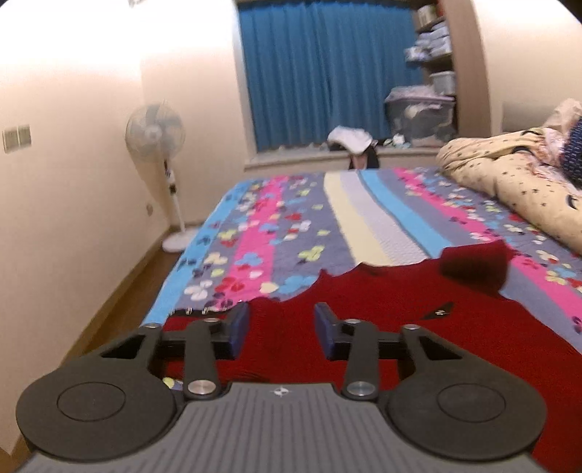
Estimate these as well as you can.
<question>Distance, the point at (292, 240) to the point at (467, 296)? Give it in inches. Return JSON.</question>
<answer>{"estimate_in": 20.5}</answer>
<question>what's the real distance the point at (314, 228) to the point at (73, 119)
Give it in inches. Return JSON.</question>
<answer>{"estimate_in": 54.9}</answer>
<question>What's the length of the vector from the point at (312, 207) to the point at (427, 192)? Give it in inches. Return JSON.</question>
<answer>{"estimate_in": 26.0}</answer>
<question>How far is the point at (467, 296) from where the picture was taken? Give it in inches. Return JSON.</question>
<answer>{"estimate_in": 17.7}</answer>
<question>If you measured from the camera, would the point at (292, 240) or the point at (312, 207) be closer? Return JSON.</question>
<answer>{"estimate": "point at (292, 240)"}</answer>
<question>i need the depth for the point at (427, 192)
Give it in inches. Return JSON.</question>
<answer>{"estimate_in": 49.3}</answer>
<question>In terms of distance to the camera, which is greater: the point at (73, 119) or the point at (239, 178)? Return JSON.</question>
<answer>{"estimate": "point at (239, 178)"}</answer>
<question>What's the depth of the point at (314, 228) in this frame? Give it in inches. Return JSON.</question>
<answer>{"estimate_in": 35.2}</answer>
